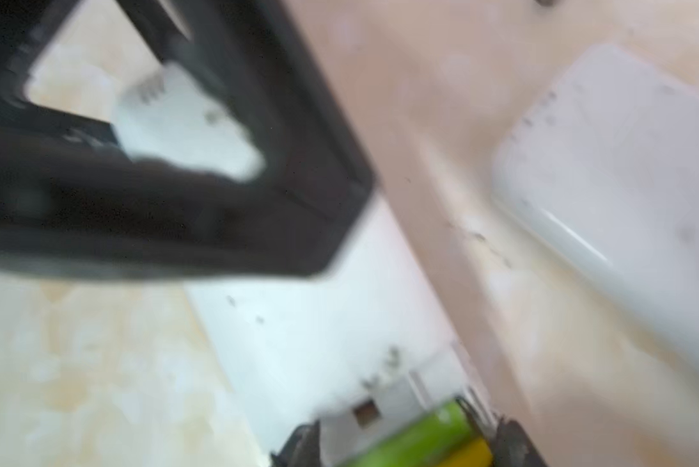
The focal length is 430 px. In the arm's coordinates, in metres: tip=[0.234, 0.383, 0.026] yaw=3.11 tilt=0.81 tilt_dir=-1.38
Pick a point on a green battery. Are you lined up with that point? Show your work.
Green battery: at (419, 447)
Going straight down, the gripper lands at: (402, 447)
Gap right in the picture ≈ 0.003 m
Gap up in the picture ≈ 0.000 m
Picture right, in the arm's axes = (cos(yaw), sin(yaw)) = (cos(3.11), sin(3.11)) = (-1.000, 0.032)
Picture up, in the arm's axes = (-sin(yaw), cos(yaw)) = (-0.032, -1.000)
Move = gap right · picture right + gap up · picture up = 0.003 · (-1.000, 0.032) + 0.000 · (-0.032, -1.000) = (-0.003, 0.000) m
Target = tip + move = (0.234, 0.383) + (-0.003, 0.000) = (0.231, 0.383) m
Distance to move = √((-0.003)² + 0.000²) = 0.003 m
Lined up (within 0.02 m)? 0.003 < 0.02, so yes
